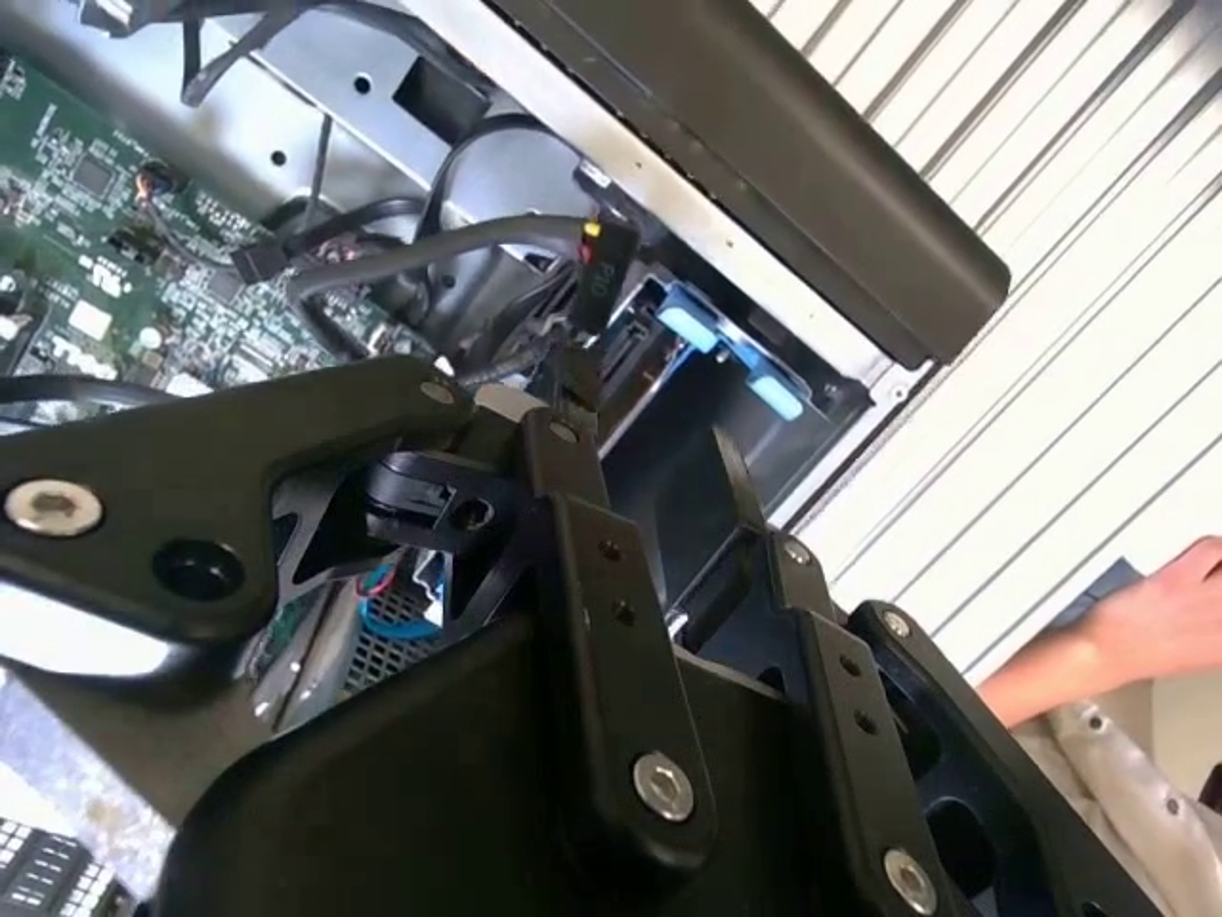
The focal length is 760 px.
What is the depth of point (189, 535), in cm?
6.7
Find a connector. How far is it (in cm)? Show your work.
Location: (596, 268)
Opposite edges: (594, 334), (612, 221)
Size in pixels = √((612 - 594)² + (334 - 221)²) = 114 px
Physical size ≈ 2.3 cm
Distance from the camera = focal length · physical size / size in pixels = 760 · 2.3 / 114 = 15.3 cm
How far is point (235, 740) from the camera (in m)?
0.06
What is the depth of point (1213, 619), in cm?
54.6
